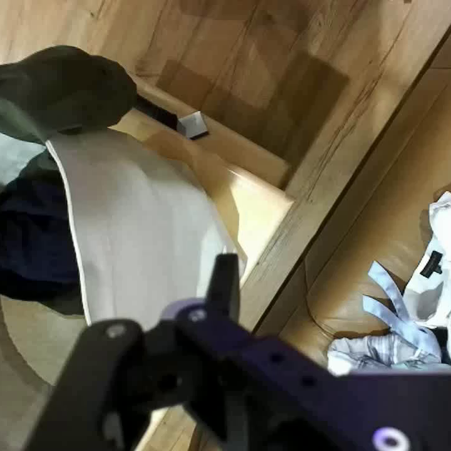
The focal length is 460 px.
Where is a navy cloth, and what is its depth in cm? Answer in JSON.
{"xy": [22, 245], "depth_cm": 67.8}
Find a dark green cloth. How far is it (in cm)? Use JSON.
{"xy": [64, 91], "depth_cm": 54.8}
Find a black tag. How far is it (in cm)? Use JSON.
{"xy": [431, 268], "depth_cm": 87.4}
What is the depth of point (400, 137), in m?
1.039
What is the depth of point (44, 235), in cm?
67.7
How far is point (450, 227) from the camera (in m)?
0.797
